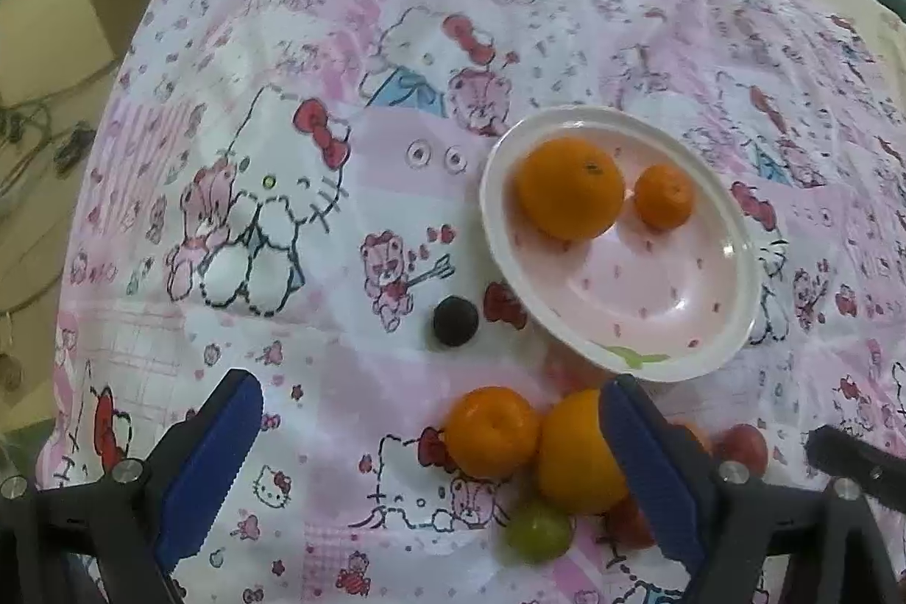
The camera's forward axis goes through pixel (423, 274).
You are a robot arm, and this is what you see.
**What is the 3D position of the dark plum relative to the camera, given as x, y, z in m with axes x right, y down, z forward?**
0.012, 0.033, 0.221

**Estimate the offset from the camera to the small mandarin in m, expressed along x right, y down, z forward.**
0.154, -0.036, 0.266

